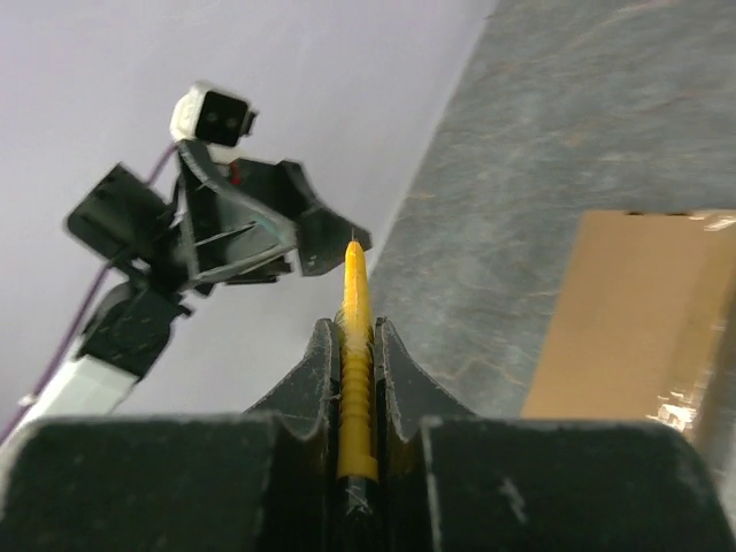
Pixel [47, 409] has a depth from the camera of 358 millimeters.
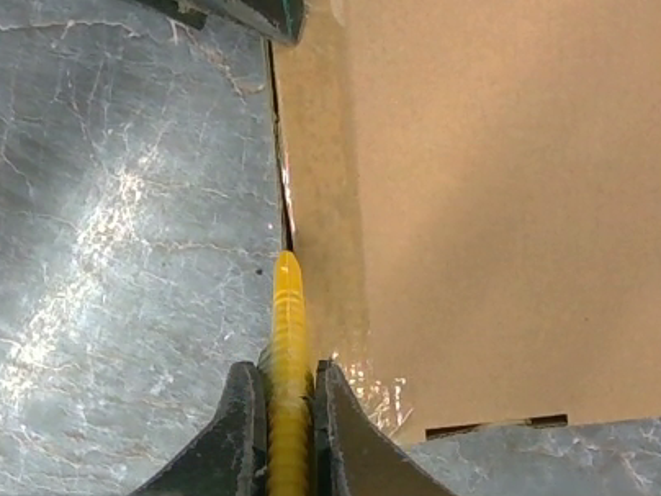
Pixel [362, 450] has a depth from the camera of 97 millimeters.
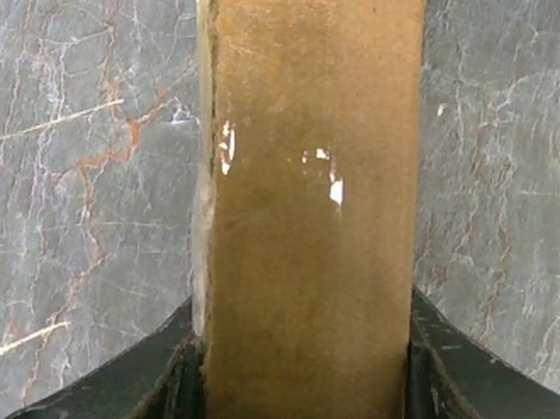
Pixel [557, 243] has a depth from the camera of 204 millimeters.
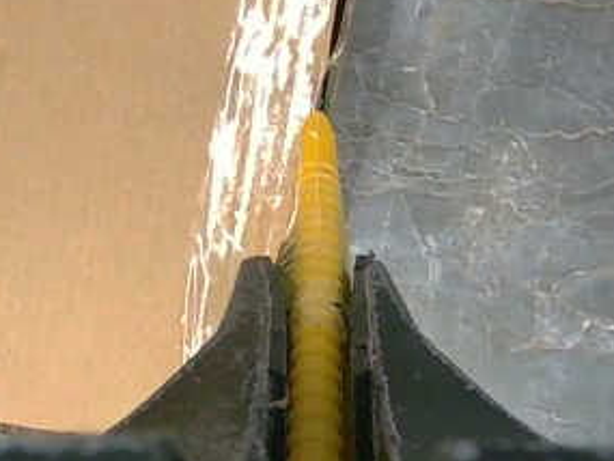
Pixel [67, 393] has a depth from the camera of 229 millimeters.
